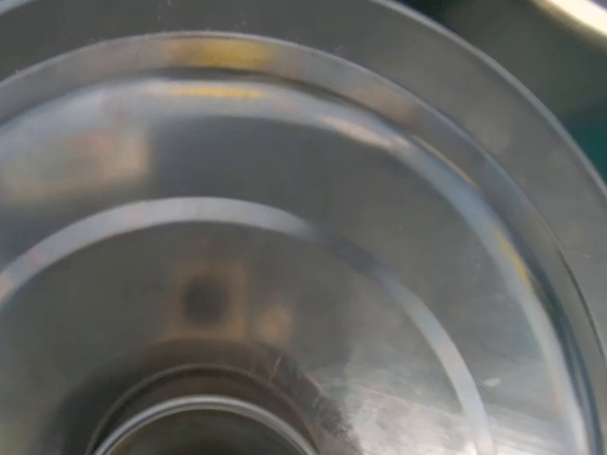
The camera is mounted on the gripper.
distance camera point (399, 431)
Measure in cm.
around 12.4 cm

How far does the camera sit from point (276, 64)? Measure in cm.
around 12.3 cm

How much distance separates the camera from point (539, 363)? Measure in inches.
around 5.5 in

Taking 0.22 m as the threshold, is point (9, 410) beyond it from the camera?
no

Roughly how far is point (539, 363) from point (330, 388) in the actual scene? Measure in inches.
around 2.5 in

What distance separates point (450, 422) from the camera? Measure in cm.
around 12.9 cm

